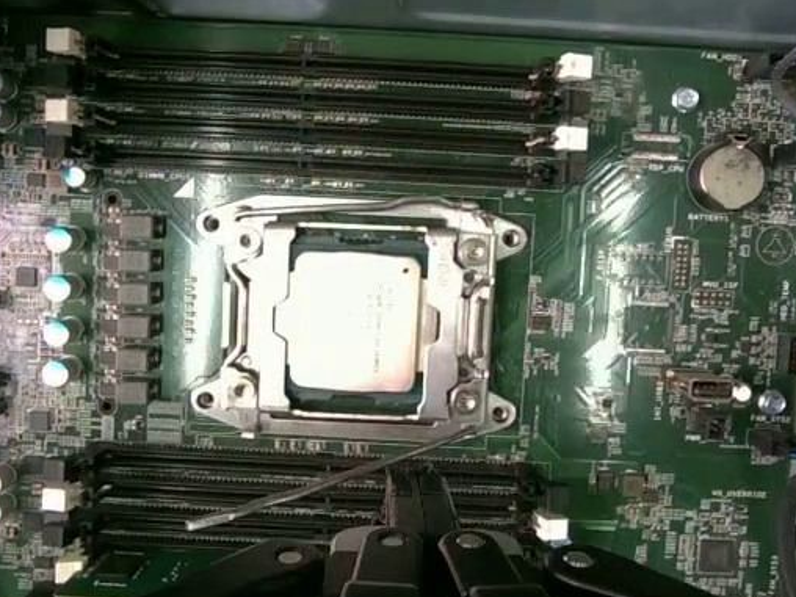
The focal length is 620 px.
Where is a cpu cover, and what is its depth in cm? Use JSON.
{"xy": [467, 325], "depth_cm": 19.0}
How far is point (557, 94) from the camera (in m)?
0.179
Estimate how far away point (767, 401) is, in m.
0.196
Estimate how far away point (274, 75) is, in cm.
19.1
